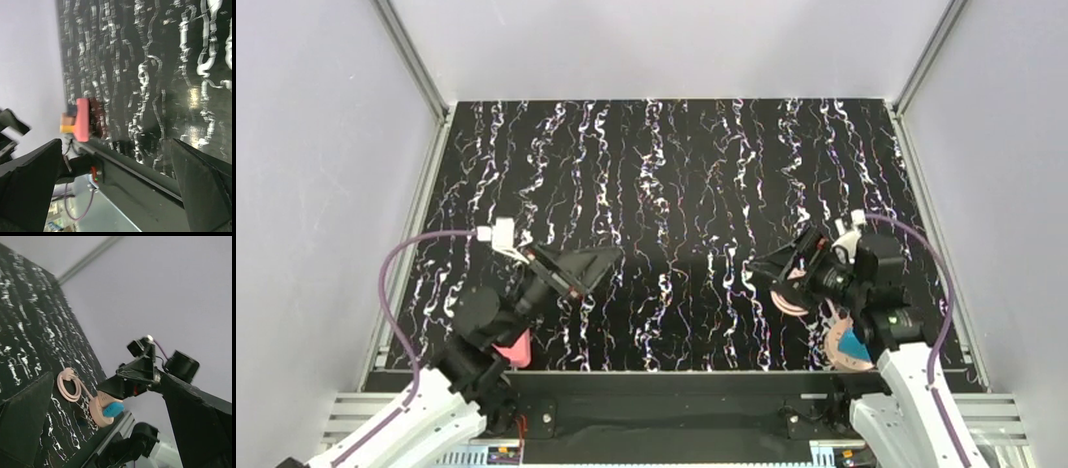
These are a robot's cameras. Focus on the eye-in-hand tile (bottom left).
Query: For the blue plug at column 113, row 410, is its width over 4.2 inches? Yes or no?
Result: No
Query: Find the depth of the blue plug at column 113, row 410. Give it in inches.
Result: 23.2
Query: What is the depth value of the socket at column 98, row 409 in inches?
Result: 23.1
